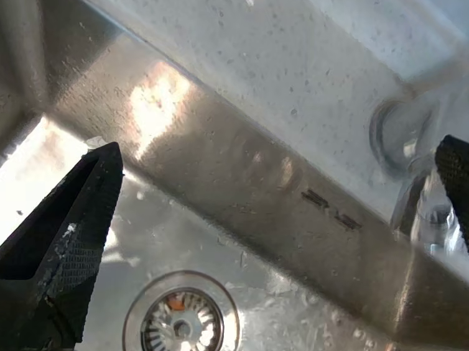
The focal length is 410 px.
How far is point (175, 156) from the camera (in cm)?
33.2
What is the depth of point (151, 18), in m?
0.221
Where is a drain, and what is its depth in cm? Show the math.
Pixel: (182, 320)
Endpoints: (124, 328), (238, 328)
Size in the image = 238 - 124 = 114 px
True size ≈ 11.5 cm
Distance from the camera = focal length × true size / size in the image = 410 × 11.5 / 114 = 41.4 cm
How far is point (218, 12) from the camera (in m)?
0.237
